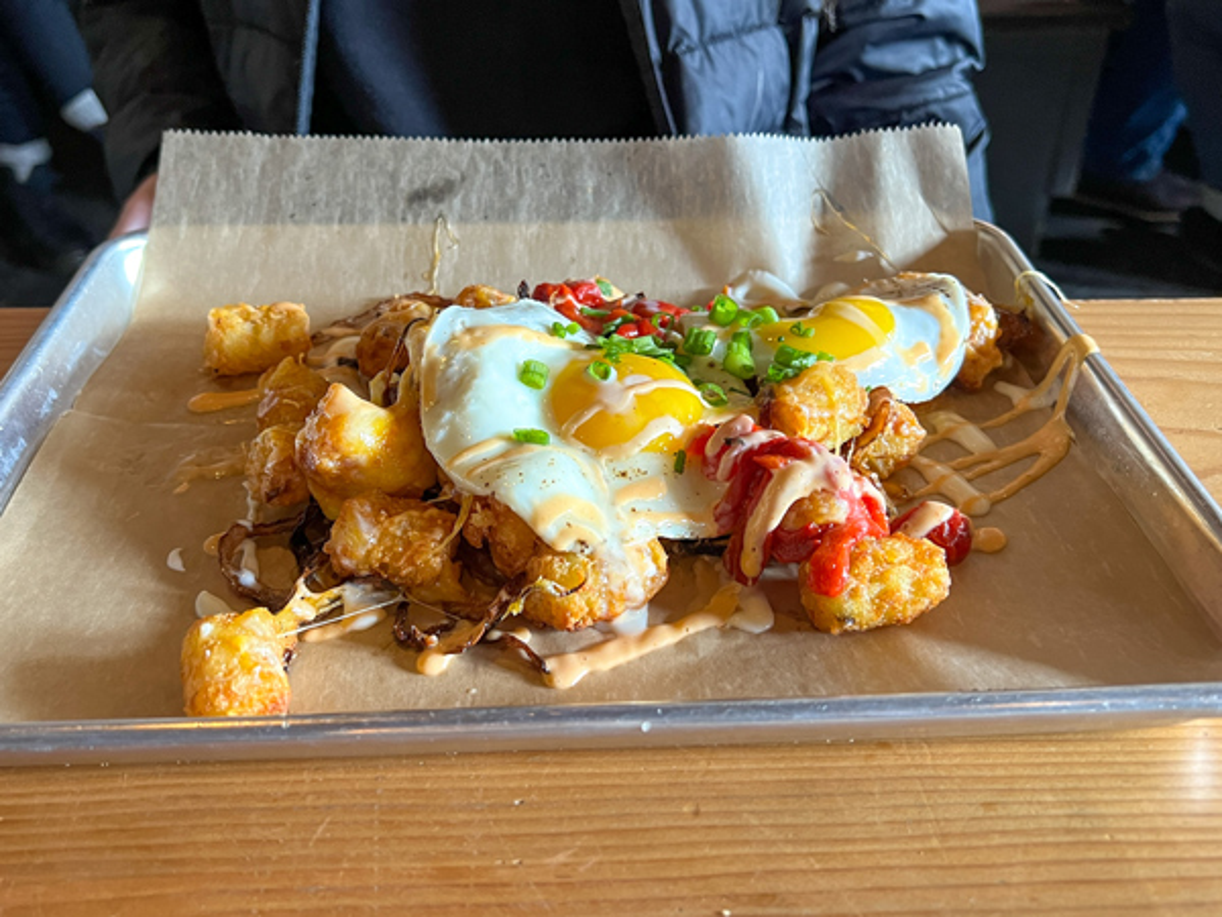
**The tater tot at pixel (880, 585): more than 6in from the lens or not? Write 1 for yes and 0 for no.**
1

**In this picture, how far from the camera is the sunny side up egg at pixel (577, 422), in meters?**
Looks like 0.335m.

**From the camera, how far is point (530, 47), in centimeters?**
Maybe 47.6cm.

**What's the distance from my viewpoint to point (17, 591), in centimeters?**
Maybe 32.8cm.

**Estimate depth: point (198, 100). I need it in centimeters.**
Point (198, 100) sits about 48.9cm away.

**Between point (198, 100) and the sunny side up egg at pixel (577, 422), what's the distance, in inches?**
Straight line: 9.7in.

